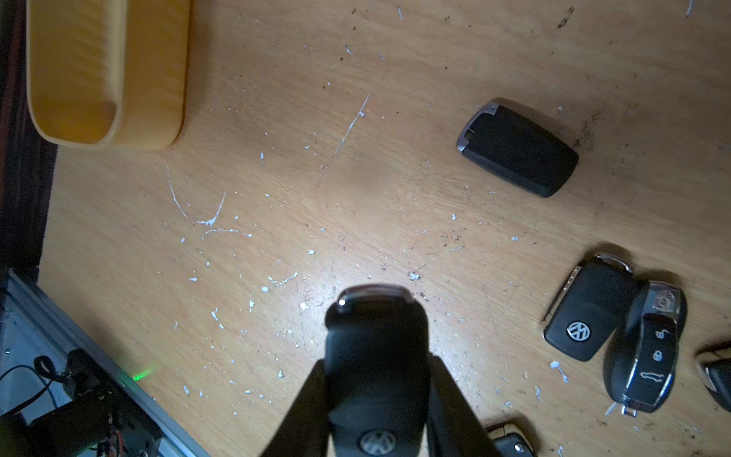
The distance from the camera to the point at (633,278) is 16.2 centimetres.
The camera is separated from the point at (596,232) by 17.8 centimetres.
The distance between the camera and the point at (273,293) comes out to 27.0 centimetres.
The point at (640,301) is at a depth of 16.2 centimetres.
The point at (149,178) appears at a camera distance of 32.4 centimetres.
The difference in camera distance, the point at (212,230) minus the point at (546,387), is 10.2 centimetres.
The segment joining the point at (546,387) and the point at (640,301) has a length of 8.5 centimetres.
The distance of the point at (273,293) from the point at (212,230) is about 10.4 centimetres.
